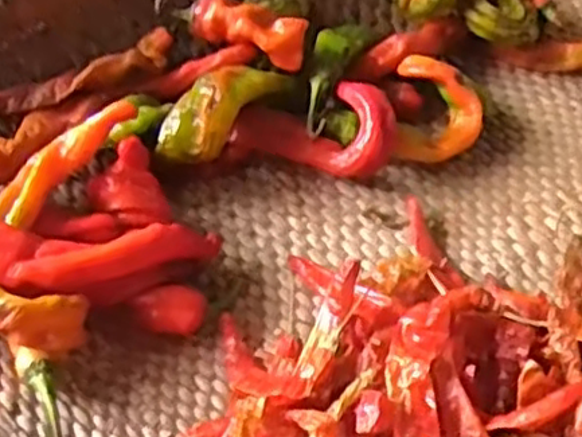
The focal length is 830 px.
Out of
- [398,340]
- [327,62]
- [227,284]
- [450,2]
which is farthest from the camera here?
[450,2]

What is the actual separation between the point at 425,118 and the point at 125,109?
214 mm

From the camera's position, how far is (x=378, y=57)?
536mm

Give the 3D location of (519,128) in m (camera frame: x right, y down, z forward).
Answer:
(0.151, -0.060, 0.549)

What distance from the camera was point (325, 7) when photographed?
577 millimetres

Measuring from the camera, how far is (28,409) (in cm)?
39.0

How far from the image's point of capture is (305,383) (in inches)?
14.59

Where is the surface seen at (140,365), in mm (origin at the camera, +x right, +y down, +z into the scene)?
(-76, 74, 417)

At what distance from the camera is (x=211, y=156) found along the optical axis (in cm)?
46.7

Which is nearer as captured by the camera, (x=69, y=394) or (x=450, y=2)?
(x=69, y=394)

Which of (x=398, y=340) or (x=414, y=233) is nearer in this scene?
(x=398, y=340)

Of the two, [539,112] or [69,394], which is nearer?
[69,394]

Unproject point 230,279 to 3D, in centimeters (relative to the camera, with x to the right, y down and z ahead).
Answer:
(-3.3, 3.3, 45.1)

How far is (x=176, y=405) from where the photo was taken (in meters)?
0.41

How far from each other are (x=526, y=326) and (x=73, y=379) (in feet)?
0.73

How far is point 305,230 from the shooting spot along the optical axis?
0.48 m

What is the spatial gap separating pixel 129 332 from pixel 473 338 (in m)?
0.17

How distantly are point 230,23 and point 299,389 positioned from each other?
0.23 m

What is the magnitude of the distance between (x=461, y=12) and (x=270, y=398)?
1.051 ft

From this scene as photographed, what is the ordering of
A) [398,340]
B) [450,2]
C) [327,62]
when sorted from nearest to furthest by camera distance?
[398,340]
[327,62]
[450,2]

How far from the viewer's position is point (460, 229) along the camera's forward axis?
0.48 metres

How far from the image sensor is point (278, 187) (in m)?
0.50

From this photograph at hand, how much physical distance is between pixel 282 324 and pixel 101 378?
0.320 ft
